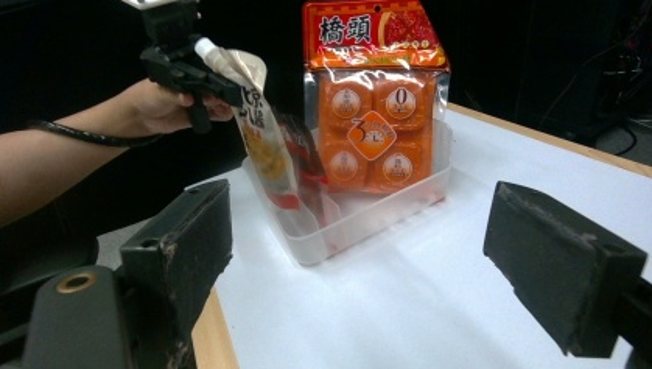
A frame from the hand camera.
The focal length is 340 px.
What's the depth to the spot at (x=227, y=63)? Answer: About 302 mm.
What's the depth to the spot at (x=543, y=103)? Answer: About 1454 mm.
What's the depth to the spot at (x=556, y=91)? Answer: About 1400 mm.
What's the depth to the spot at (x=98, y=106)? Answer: About 421 mm.
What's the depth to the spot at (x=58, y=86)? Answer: About 1018 mm.
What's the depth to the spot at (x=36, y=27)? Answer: About 943 mm.
